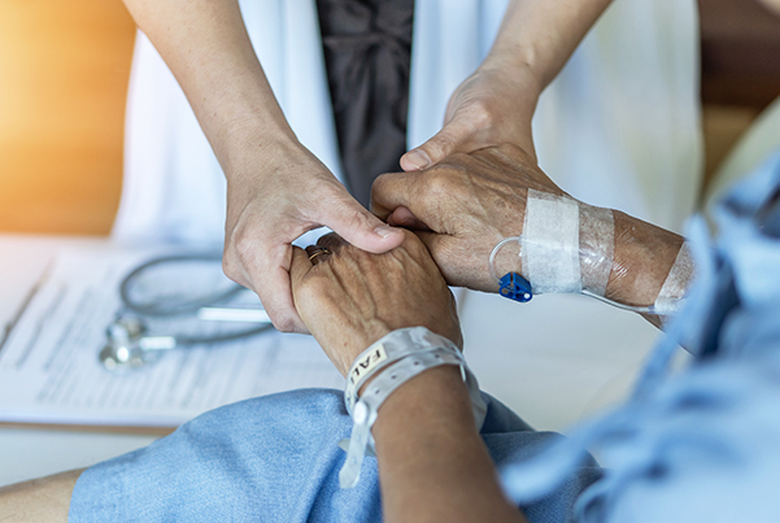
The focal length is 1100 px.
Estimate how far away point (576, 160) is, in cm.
103.5
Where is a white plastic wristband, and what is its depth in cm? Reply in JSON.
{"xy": [393, 380], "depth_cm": 55.7}
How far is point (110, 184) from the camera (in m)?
1.138
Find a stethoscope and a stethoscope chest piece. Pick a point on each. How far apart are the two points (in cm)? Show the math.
Stethoscope: pixel (149, 345), depth ≈ 89.0 cm
Stethoscope chest piece: pixel (126, 345), depth ≈ 87.8 cm
Difference across the image ≈ 1.6 cm
Depth difference = 89.0 - 87.8 = 1.2 cm
Straight-line distance = sqrt(difference across the image^2 + depth difference^2) = sqrt(1.6^2 + 1.2^2) = 2.0 cm
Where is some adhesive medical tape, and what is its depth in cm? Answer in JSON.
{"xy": [550, 244], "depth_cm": 67.5}
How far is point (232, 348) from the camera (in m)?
0.905
